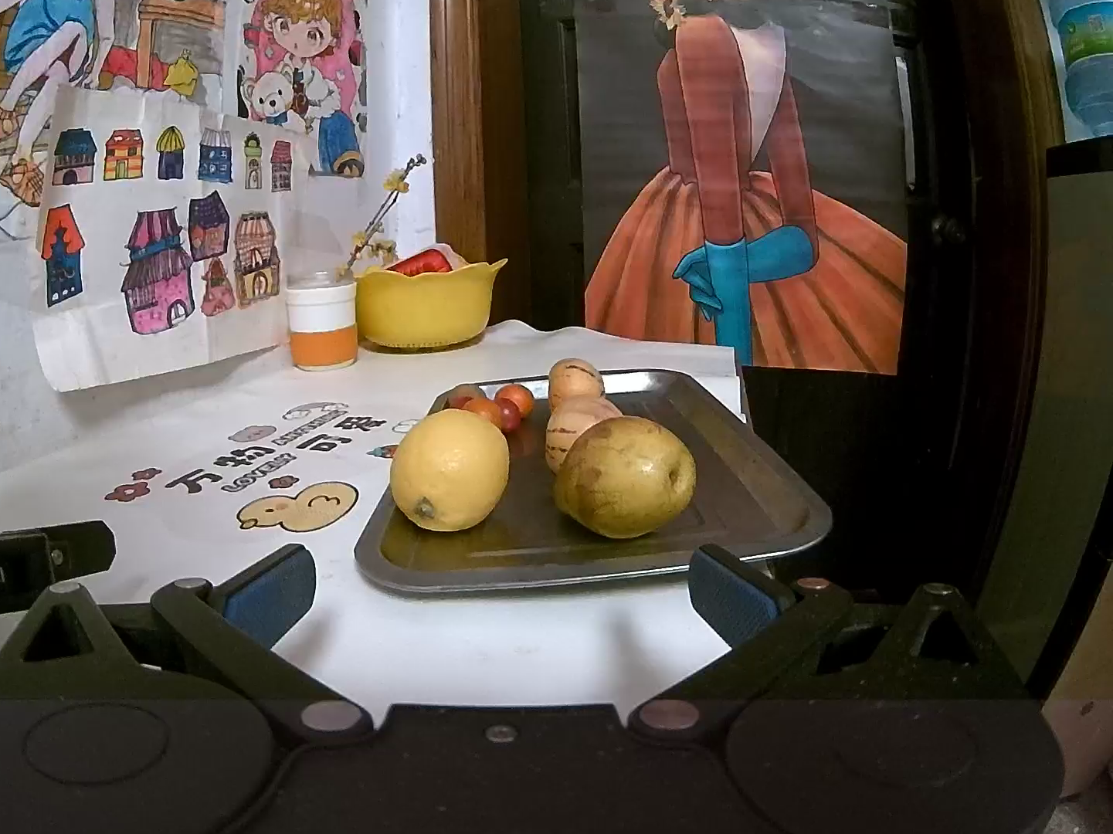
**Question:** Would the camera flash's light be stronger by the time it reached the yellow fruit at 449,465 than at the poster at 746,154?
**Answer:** yes

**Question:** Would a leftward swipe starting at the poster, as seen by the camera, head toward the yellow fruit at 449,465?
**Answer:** yes

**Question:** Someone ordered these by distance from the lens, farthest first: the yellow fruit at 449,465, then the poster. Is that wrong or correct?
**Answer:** wrong

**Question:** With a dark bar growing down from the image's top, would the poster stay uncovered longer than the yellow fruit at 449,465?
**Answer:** no

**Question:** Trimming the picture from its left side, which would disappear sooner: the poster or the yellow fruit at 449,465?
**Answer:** the yellow fruit

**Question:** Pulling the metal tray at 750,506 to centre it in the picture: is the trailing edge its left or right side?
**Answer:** right

